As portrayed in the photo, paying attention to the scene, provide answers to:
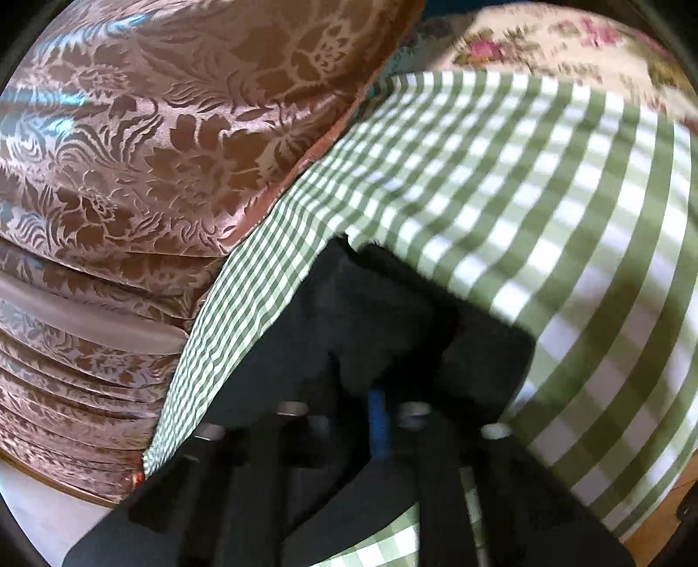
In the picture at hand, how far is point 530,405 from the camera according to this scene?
0.302 feet

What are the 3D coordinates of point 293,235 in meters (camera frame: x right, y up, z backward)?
(-0.070, 0.071, -0.329)

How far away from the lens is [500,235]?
0.134 meters

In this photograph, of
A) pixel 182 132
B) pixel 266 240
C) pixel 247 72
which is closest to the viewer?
pixel 247 72

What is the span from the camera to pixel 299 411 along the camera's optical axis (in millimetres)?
86

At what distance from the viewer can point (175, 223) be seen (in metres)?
0.392

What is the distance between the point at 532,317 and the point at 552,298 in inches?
0.55

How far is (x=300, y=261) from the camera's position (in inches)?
11.47

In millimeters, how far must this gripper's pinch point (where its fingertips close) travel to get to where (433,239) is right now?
97

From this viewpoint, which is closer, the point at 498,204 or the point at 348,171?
the point at 498,204

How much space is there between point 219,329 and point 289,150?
0.305m

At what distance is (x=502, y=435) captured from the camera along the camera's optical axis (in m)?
0.069

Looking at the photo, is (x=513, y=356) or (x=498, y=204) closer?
(x=513, y=356)

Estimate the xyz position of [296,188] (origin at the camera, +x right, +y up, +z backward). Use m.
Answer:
(-0.078, 0.154, -0.374)

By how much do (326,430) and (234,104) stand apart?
34.8 centimetres

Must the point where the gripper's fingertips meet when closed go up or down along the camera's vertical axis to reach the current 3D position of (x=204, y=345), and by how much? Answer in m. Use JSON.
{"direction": "down", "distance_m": 0.065}

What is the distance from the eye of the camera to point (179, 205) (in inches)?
14.02

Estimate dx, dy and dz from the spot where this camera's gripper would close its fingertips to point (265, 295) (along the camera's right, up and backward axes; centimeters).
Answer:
(-10.8, 3.2, -20.2)

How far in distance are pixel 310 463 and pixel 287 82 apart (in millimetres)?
346

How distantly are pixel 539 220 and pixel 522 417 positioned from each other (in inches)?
4.07

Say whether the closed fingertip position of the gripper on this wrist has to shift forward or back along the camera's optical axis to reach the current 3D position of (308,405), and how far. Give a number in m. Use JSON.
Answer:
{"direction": "back", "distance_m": 0.039}

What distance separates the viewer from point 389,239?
7.85 inches

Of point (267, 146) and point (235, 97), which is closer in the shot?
point (235, 97)

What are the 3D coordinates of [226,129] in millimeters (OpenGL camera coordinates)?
(-160, 211, -275)

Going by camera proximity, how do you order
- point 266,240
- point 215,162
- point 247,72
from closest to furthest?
point 247,72
point 215,162
point 266,240

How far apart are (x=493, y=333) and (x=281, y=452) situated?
0.356 feet

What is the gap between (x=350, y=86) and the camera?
265 millimetres
